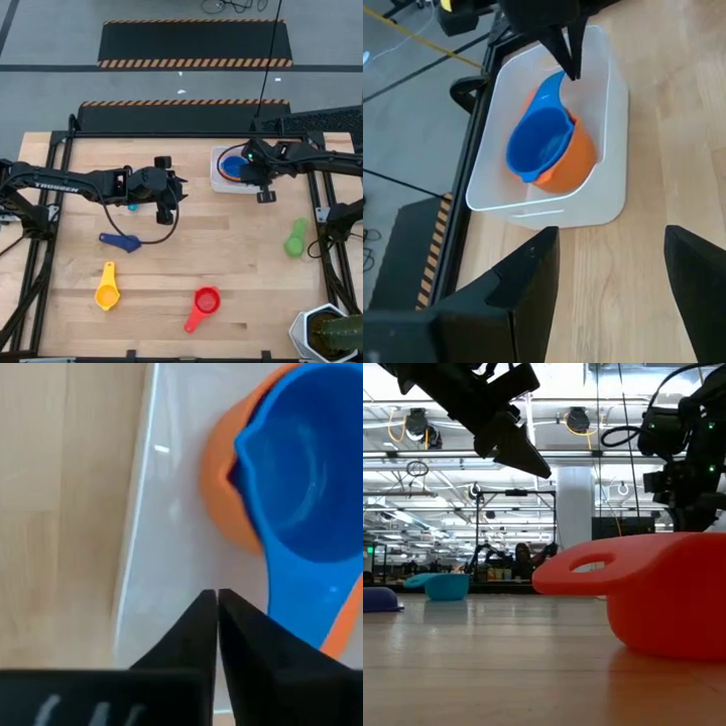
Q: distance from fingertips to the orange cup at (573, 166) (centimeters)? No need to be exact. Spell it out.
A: Twenty-one centimetres
